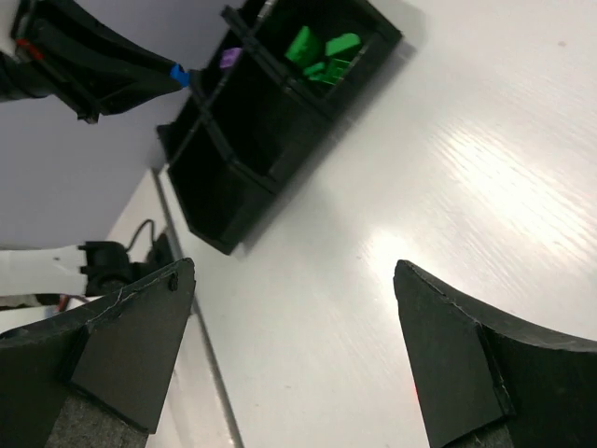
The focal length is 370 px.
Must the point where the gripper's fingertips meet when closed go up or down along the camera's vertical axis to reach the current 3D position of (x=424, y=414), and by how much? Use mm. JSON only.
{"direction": "down", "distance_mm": 40}

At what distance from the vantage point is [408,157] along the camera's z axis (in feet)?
1.280

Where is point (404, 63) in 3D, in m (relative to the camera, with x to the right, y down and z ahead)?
(0.114, -0.182, 0.419)

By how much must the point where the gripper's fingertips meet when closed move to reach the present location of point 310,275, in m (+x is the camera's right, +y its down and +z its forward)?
(0.011, 0.047, 0.300)

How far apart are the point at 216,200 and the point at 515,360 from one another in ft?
1.877

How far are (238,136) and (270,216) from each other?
125 mm

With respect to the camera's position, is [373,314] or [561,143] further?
[373,314]

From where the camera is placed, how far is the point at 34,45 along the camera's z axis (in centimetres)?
28.6

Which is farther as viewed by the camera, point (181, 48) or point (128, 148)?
point (128, 148)

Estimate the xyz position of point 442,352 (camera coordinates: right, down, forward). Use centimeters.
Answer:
(3.6, 3.4, 9.5)

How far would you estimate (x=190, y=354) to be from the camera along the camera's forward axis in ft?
1.889

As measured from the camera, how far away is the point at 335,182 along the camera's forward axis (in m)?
0.454

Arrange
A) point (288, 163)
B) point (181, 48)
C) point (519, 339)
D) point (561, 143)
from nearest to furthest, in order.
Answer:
point (519, 339) < point (561, 143) < point (288, 163) < point (181, 48)

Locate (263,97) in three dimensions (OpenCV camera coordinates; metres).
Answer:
(-0.065, -0.193, 0.569)

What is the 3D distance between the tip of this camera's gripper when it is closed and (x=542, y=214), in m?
0.247

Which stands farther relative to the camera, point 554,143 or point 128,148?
point 128,148

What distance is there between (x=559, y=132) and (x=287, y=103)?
352 millimetres

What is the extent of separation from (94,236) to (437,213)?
85.2cm

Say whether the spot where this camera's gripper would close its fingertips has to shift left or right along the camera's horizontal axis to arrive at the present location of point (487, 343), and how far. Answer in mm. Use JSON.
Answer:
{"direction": "right", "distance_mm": 41}

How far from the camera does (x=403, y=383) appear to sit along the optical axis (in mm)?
343

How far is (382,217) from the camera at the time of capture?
39.6cm

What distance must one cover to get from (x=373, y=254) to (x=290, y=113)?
254mm

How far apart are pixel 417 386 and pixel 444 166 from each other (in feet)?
0.931

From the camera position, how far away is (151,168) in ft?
2.732

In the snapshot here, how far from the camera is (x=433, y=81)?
0.388 meters

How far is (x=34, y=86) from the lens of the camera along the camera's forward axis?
32.8 cm

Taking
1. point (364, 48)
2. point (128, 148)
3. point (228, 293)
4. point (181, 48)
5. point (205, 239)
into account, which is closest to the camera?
point (364, 48)
